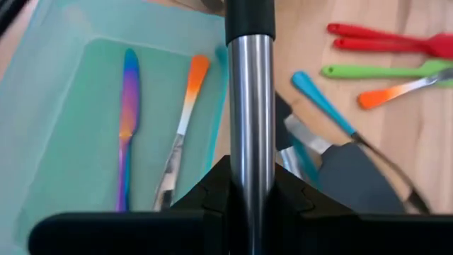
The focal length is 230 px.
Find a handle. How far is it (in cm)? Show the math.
Position in the image: (304, 84)
Edges: (294, 74), (353, 133)
Size in the image = sqrt((353 - 294)^2 + (133 - 74)^2) = 83 px
True size ≈ 10.2 cm
Depth = focal length * true size / size in the image = 230 * 10.2 / 83 = 28.3 cm
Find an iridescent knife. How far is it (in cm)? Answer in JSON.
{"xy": [131, 76], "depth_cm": 26.8}
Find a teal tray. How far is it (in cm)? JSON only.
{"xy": [60, 86], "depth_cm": 25.9}
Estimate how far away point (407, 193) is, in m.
0.267
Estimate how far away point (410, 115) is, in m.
0.296
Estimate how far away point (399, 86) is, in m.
0.299
